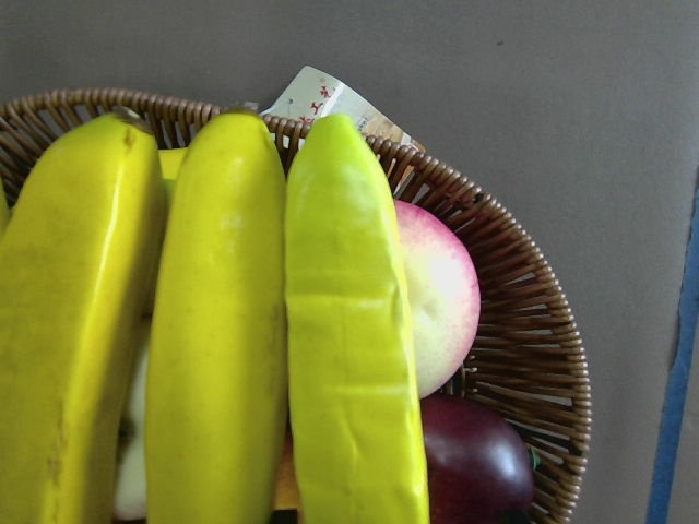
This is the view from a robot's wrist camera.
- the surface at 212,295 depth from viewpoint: 139 mm
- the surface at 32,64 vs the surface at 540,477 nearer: the surface at 540,477
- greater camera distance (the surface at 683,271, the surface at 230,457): the surface at 683,271
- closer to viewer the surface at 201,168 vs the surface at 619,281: the surface at 201,168
